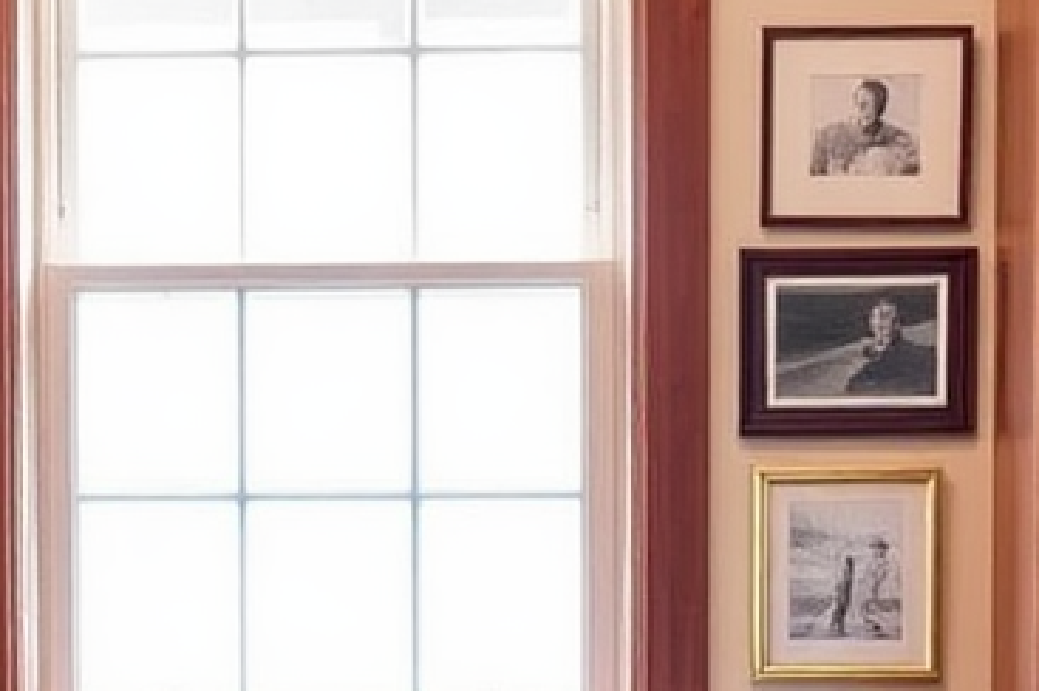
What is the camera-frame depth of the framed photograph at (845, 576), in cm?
296.3
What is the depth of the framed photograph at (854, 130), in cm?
294.7
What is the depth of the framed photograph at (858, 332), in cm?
295.3
